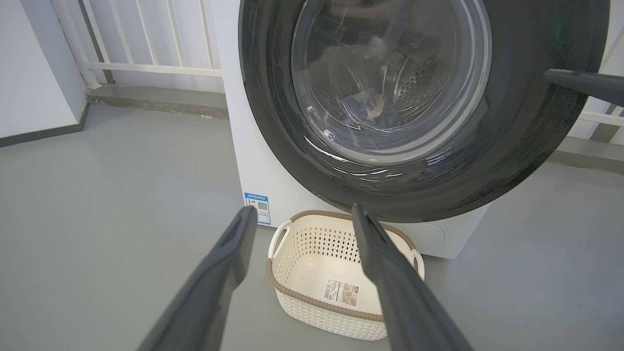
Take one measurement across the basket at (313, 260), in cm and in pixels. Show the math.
True span ≈ 24.4 cm
Edges: (297, 214), (340, 334)
Span in pixels = √((340 - 297)² + (334 - 214)²) = 127 px
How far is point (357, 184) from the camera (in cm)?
46.7
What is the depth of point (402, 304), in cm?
6.2
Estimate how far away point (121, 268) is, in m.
0.558
